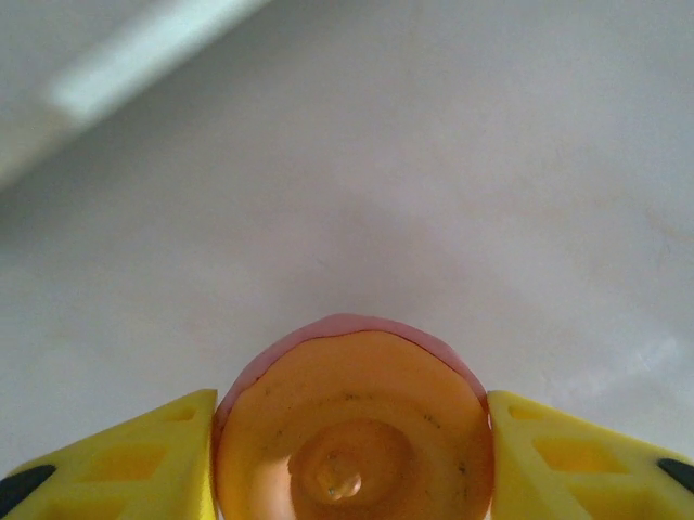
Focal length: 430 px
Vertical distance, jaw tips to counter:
60 millimeters
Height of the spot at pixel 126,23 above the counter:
65 millimeters
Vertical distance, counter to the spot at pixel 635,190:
0 millimeters
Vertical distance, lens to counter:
151 millimeters
